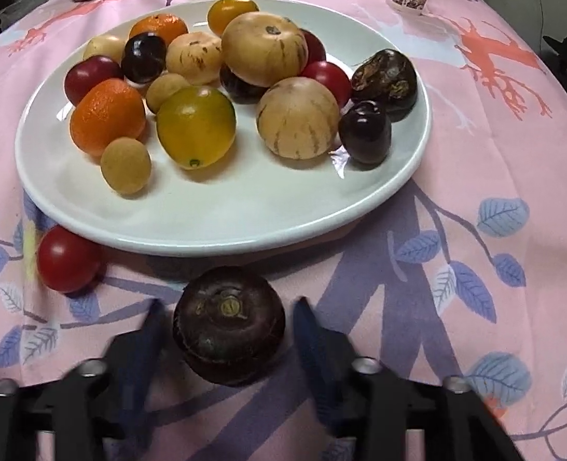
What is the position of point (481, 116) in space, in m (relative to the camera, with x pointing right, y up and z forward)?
(0.159, 0.086, 0.204)

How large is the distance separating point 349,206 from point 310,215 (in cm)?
2.5

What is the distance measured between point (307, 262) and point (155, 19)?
0.203 meters

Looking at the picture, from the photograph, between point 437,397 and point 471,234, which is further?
point 471,234

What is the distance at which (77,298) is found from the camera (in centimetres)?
12.1

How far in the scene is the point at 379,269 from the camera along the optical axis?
0.455 ft

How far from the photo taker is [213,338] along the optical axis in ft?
0.330

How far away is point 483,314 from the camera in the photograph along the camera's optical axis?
0.420 ft

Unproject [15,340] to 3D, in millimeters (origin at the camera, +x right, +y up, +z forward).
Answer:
(-123, -54, 104)

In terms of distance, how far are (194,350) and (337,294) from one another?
63mm

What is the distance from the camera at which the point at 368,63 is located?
17.2 cm

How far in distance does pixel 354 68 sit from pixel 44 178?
0.690 ft

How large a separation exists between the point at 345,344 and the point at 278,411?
0.040 m

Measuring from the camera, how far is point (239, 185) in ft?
0.501

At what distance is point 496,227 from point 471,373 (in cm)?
8.0

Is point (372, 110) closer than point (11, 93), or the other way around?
point (372, 110)

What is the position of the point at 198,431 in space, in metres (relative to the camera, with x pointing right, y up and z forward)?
(-0.028, -0.075, 0.099)

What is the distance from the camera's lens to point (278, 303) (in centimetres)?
11.5

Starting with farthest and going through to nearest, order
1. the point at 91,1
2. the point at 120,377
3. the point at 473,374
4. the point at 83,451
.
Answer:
the point at 91,1 → the point at 473,374 → the point at 120,377 → the point at 83,451

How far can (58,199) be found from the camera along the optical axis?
120mm

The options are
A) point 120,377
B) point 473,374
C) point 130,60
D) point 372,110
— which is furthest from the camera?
point 130,60

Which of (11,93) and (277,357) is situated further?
(11,93)

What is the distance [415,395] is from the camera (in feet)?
0.245
